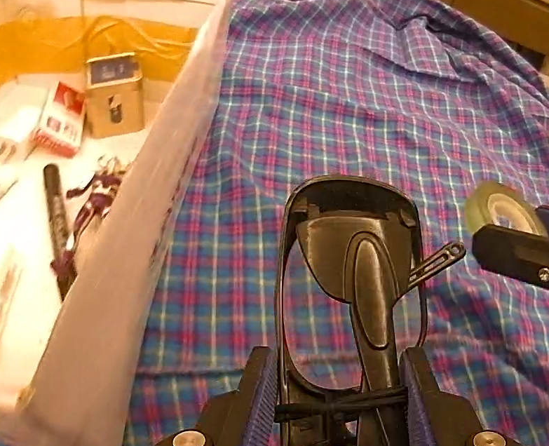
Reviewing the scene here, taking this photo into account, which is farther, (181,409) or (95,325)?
(181,409)

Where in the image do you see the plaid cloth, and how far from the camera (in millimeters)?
(342, 98), 425 millimeters

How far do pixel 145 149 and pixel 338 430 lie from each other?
12.3cm

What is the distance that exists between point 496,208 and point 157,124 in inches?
5.94

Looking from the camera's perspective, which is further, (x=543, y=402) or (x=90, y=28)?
(x=90, y=28)

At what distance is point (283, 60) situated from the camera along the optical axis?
447 millimetres

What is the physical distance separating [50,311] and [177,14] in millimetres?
237

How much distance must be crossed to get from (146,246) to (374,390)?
0.132 metres

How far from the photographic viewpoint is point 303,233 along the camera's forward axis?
0.127m

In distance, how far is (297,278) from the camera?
124mm

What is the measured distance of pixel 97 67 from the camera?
31.5 cm

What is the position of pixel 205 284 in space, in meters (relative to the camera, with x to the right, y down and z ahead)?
(-0.043, 0.038, 0.268)

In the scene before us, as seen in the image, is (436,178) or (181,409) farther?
(436,178)

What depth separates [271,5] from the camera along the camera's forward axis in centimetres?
47.4

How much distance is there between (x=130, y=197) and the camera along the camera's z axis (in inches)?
6.23

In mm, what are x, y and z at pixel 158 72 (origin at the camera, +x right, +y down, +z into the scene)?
(-103, -130, 353)

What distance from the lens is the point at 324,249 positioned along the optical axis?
0.124m

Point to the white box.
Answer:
(171, 174)

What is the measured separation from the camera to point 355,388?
0.349 ft
